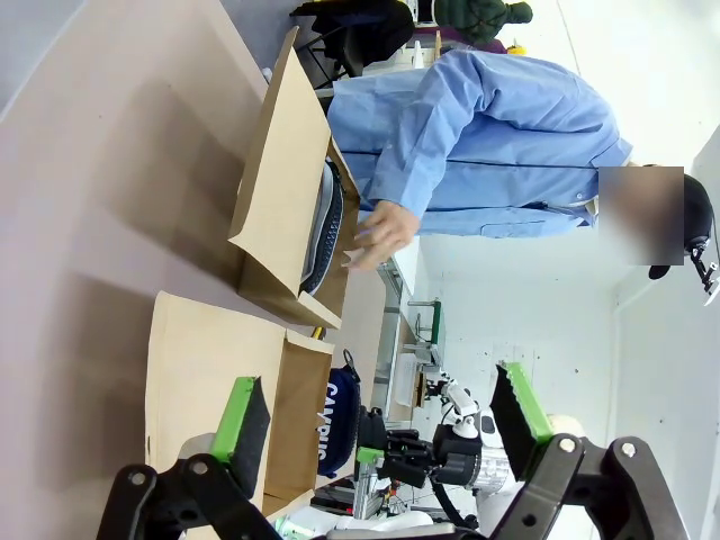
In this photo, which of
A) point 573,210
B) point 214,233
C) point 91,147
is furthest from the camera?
point 573,210

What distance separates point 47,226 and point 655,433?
2.964 m

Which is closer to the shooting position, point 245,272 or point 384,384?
point 245,272

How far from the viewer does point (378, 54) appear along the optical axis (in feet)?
7.186

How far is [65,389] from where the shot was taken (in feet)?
0.845

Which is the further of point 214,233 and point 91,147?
point 214,233

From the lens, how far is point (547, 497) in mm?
74

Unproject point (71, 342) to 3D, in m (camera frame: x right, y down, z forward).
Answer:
(-0.230, 0.053, 0.266)

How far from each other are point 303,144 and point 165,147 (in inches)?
5.96

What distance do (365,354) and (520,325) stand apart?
2.690 m

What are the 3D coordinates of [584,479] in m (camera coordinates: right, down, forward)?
(0.058, 0.053, 0.086)

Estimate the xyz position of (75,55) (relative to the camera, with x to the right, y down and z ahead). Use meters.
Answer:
(-0.226, -0.175, 0.233)

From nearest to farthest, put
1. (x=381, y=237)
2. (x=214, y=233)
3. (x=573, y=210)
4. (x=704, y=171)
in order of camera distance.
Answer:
(x=214, y=233)
(x=381, y=237)
(x=573, y=210)
(x=704, y=171)

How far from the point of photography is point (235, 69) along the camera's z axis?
17.72 inches

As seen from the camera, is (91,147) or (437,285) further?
(437,285)

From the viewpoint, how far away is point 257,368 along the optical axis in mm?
394

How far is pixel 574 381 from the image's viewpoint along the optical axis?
9.733 feet

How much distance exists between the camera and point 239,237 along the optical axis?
31.8cm

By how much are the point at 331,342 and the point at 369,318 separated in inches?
11.55

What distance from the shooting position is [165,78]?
34.1 centimetres

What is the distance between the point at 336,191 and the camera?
56.2 cm

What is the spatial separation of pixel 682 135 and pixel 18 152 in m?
3.089

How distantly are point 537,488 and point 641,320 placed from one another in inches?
131.14
